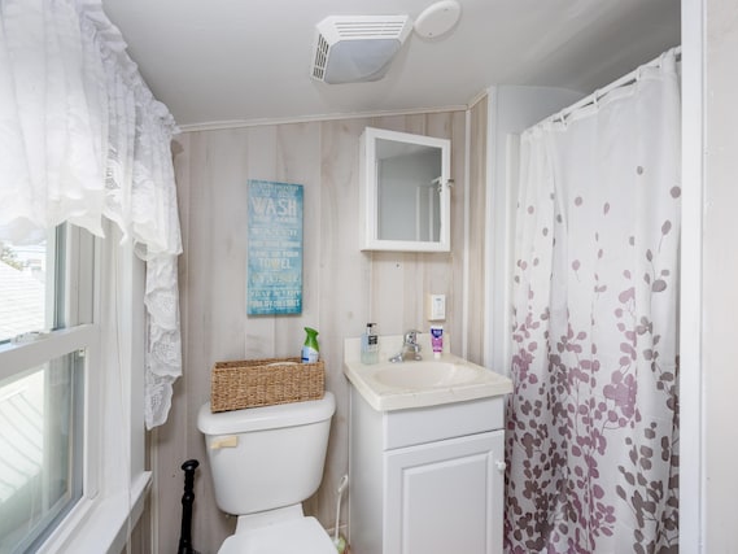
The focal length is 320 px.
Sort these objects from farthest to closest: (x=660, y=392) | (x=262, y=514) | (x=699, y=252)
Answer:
1. (x=262, y=514)
2. (x=660, y=392)
3. (x=699, y=252)

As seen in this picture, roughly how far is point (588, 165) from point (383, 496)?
1.27 m

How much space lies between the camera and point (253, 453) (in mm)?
1045

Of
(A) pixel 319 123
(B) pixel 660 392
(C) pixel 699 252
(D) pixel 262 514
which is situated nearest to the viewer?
(C) pixel 699 252

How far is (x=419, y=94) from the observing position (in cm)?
131

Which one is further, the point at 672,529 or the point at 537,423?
the point at 537,423

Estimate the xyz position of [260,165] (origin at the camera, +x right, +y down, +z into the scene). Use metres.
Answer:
(-0.44, -0.45, 1.27)

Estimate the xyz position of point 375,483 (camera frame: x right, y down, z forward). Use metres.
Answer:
(0.02, 0.67, 1.03)

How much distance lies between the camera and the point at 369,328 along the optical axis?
1311 millimetres

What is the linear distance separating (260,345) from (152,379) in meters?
0.36

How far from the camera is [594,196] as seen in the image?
106 centimetres

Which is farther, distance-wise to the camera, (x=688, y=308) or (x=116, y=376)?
(x=116, y=376)

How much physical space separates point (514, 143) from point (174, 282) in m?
1.42

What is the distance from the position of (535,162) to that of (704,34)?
0.58 metres

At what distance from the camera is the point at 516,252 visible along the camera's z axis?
134 centimetres

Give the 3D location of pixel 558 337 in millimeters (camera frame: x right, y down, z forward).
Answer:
(716, 230, 1195)

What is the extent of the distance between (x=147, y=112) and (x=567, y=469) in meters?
1.79

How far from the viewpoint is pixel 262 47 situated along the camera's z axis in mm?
878

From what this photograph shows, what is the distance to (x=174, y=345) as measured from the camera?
1.05m

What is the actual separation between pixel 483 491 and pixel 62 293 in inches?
54.7

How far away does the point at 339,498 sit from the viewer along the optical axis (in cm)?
126

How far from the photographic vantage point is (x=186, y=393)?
120 cm

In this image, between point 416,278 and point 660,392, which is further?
point 416,278
